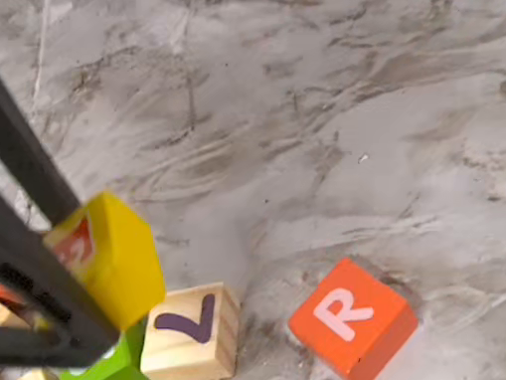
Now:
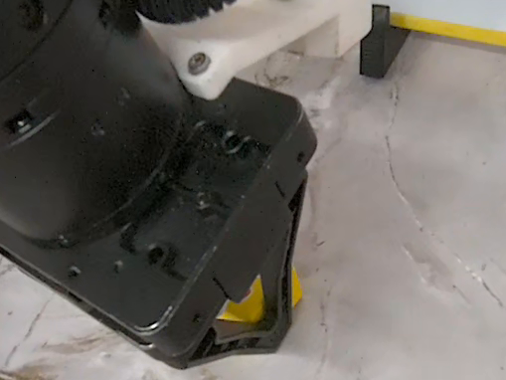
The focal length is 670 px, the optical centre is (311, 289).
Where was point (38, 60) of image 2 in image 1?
out of view
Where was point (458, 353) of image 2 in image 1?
out of view
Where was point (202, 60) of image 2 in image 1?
out of view
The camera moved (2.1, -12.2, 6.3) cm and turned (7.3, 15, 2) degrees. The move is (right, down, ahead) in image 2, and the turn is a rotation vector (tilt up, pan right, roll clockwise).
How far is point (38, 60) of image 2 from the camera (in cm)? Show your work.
Match in image 1: out of view, so can't triangulate
Depth ≈ 12.7 cm
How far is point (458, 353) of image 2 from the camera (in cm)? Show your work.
Match in image 1: out of view, so can't triangulate
Depth ≈ 24.0 cm
